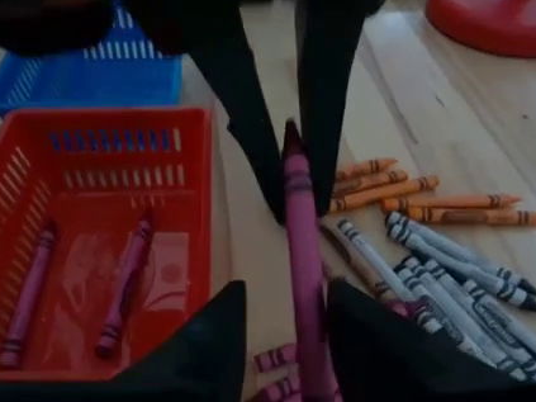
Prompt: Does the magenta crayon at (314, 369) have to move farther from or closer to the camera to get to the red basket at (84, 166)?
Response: Farther

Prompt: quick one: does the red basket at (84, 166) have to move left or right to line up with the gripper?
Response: Right

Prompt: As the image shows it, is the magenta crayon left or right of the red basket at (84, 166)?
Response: Right

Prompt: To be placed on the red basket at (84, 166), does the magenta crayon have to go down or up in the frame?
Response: Up

